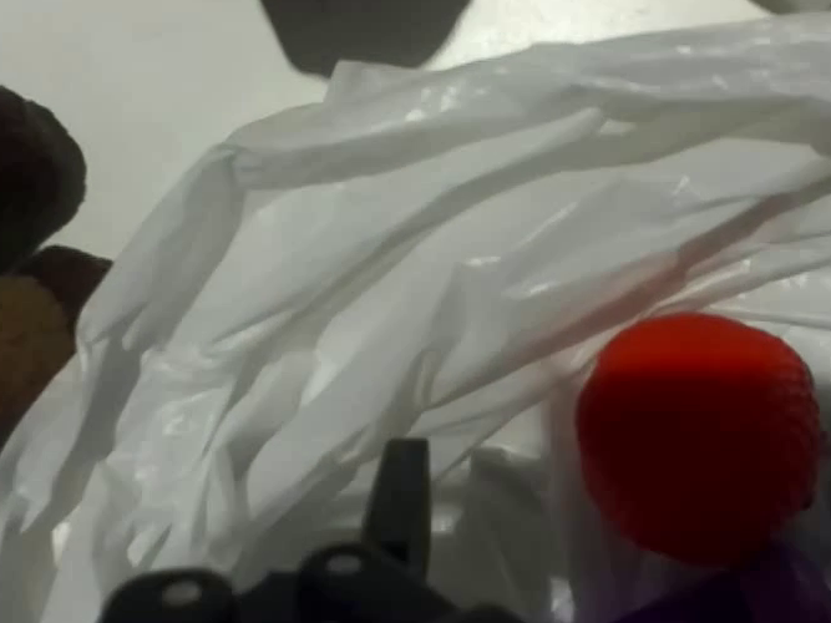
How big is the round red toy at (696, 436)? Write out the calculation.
Actual span ≈ 4.3 cm
Edge pixels: (676, 558), (717, 316)
Span in pixels = √((717 − 676)² + (558 − 316)²) = 245 px
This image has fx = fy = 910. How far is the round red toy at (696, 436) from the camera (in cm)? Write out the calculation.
Depth = focal length × actual span ÷ span in pixels = 910 × 4.3 ÷ 245 = 16.0 cm
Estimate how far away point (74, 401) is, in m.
0.175
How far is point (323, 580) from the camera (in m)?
0.111
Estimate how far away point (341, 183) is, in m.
0.167
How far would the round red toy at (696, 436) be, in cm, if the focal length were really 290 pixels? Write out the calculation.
Depth = focal length × actual span ÷ span in pixels = 290 × 4.3 ÷ 245 = 5.1 cm
